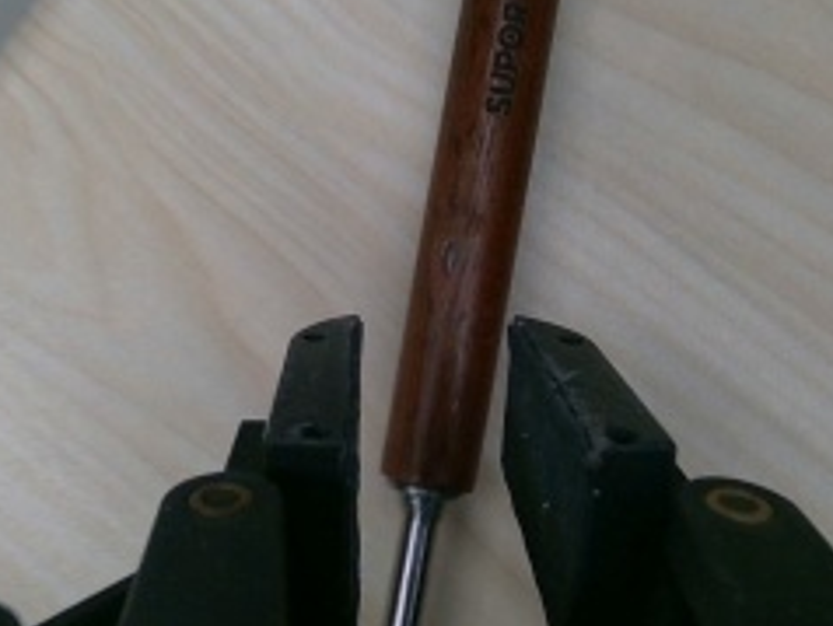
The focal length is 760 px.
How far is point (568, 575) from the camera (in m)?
0.075
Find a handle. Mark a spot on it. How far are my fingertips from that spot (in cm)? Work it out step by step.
Where the fingertips would meet: pixel (419, 365), depth ≈ 11.2 cm
Handle: pixel (470, 232), depth ≈ 13.5 cm
Forward = object depth - fingertip depth = 13.5 - 11.2 = 2.3 cm
Right of the fingertips ≈ 1.1 cm
Down from the fingertips ≈ -2.2 cm
Straight-line distance = √(forward² + right² + down²) = √(2.3² + 1.1² + (-2.2)²) = 3.4 cm
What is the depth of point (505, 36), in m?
0.137
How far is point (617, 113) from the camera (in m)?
0.153
